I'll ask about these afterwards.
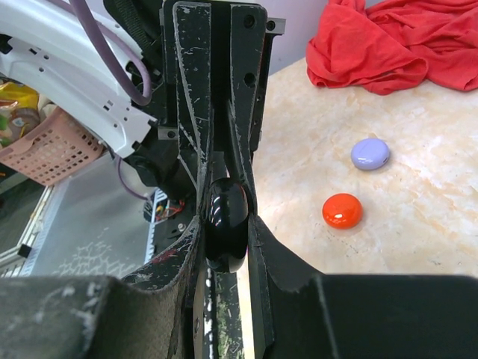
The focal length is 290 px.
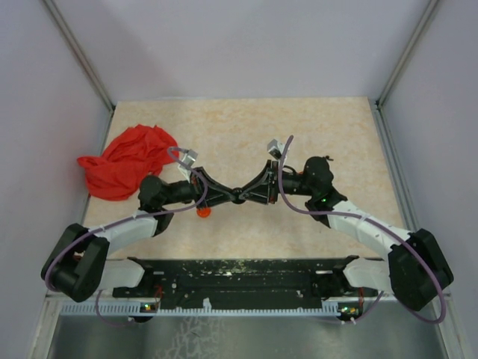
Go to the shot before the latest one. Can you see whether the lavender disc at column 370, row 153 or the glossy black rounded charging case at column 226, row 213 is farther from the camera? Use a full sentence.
Of the lavender disc at column 370, row 153 and the glossy black rounded charging case at column 226, row 213, the one sitting further away is the lavender disc.
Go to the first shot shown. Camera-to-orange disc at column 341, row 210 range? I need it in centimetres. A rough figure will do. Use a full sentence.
Relative to the camera, the orange disc at column 341, row 210 sits at a depth of 36 centimeters.
